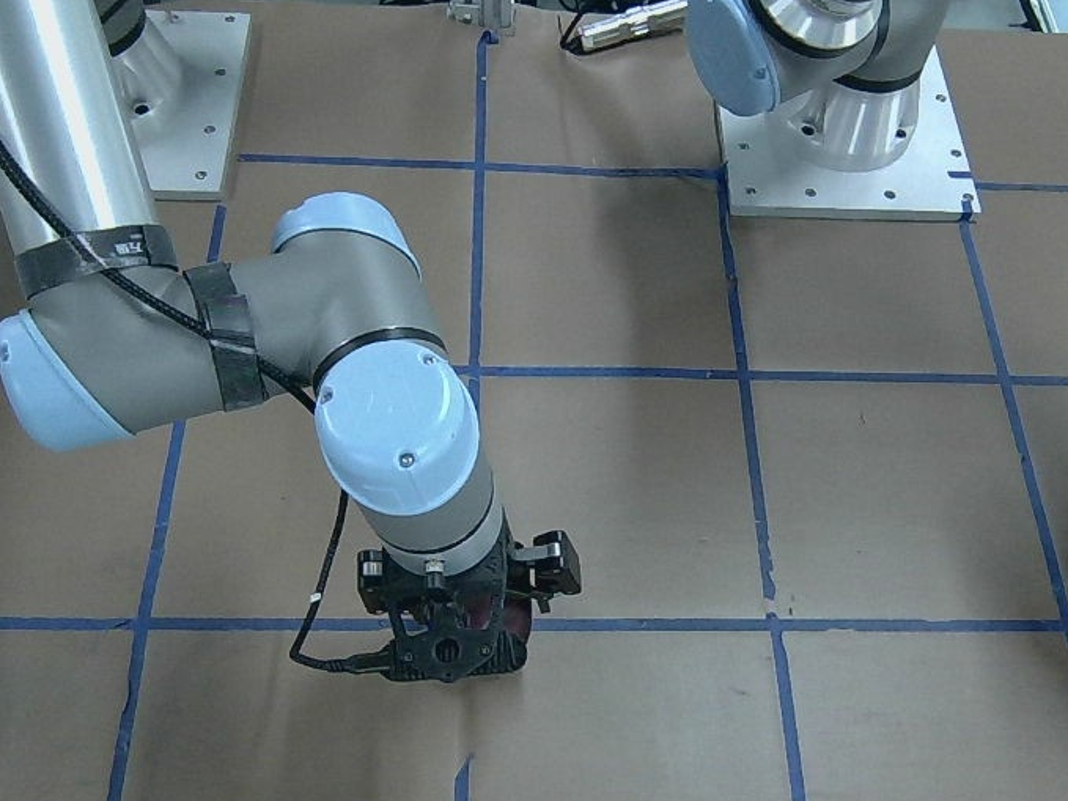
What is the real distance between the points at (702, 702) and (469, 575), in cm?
26.1
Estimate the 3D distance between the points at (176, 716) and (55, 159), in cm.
42.7
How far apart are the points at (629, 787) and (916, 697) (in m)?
0.233
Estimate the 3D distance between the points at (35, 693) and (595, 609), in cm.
42.2
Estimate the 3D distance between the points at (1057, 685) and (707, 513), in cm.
30.1
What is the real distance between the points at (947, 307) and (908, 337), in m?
0.057
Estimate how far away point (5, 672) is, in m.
0.820
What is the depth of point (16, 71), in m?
0.539
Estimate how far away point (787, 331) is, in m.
1.005
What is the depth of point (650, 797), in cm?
79.5
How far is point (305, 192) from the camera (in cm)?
106.2
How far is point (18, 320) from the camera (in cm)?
56.3
